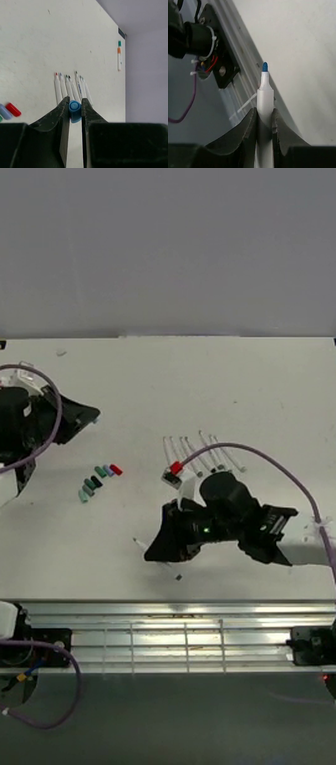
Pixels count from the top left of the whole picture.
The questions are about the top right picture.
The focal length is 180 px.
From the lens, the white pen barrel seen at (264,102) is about 13.9 centimeters away.
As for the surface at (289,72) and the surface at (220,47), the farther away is the surface at (220,47).
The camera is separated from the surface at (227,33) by 37.9 centimeters.
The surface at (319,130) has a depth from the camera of 21.2 centimeters.
